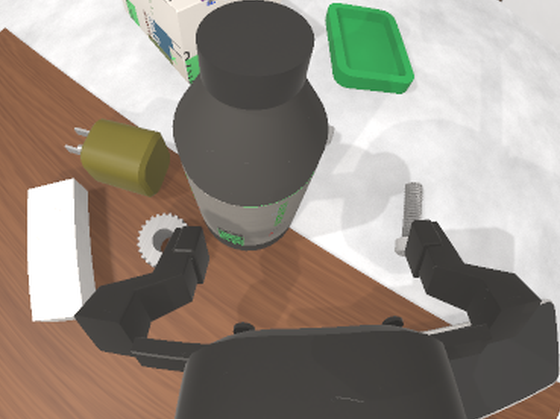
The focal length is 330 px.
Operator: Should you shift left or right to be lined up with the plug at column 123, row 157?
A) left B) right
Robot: A
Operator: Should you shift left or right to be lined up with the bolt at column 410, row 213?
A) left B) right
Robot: B
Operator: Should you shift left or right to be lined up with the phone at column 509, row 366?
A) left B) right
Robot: B
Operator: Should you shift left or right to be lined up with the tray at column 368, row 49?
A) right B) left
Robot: A
